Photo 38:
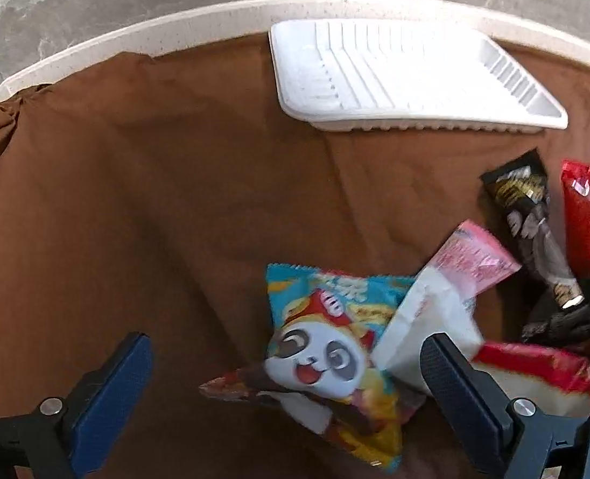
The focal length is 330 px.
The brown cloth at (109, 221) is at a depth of 8.6 in.
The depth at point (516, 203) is 7.8 in.
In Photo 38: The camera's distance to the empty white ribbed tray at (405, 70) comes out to 13.7 in.
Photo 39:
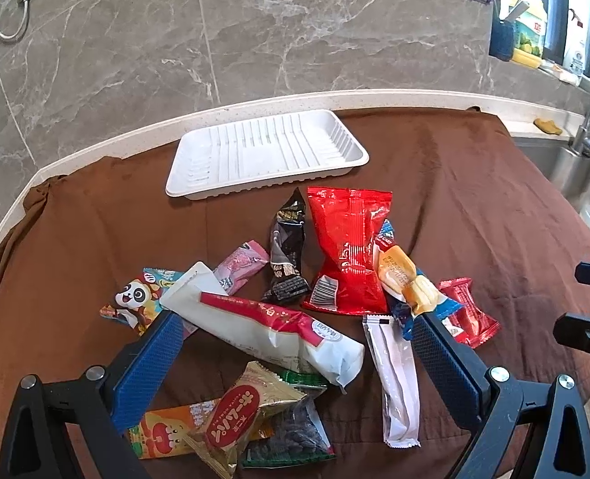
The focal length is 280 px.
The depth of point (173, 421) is 7.4 in.
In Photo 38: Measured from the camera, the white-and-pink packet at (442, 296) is 6.2 in away.
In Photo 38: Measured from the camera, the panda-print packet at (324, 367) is 5.0 in away.
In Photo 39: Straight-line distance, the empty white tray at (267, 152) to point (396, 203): 9.9 in.
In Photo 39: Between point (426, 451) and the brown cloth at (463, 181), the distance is 15.0 in.
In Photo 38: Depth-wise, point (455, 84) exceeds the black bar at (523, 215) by 6.0 in.
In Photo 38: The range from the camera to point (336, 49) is 13.9 in.
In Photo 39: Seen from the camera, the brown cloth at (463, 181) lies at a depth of 15.0 in.
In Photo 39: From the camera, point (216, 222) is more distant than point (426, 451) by 7.7 in.
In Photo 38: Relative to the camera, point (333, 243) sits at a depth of 7.8 in.
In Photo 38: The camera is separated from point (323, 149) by 10.0 in.
